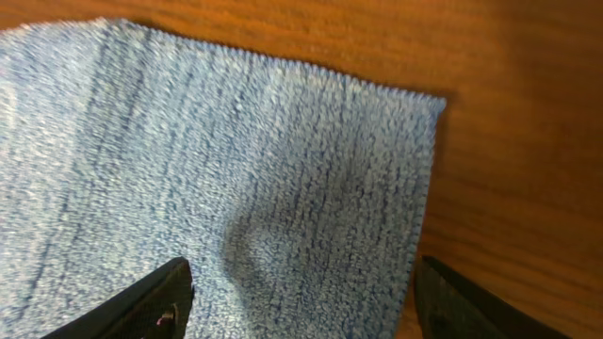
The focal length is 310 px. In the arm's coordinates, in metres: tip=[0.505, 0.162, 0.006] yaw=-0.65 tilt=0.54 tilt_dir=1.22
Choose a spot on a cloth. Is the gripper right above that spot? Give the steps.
Cloth: pixel (217, 154)
Going straight down, the gripper lands at: (305, 269)
Gap right in the picture ≈ -0.034 m
Gap up in the picture ≈ 0.041 m
Picture right, in the arm's axes = (cos(yaw), sin(yaw)) = (cos(-0.65), sin(-0.65)) = (0.796, -0.605)
Picture up, in the arm's axes = (-sin(yaw), cos(yaw)) = (0.605, 0.796)
Move = gap right * picture right + gap up * picture up = -0.034 * (0.796, -0.605) + 0.041 * (0.605, 0.796) = (-0.002, 0.053) m
Target = tip + move = (0.505, 0.162) + (-0.002, 0.053) = (0.503, 0.215) m
Distance to move = sqrt((-0.002)^2 + 0.053^2) = 0.053 m
Lined up (within 0.02 m)? 0.053 >= 0.02, so no
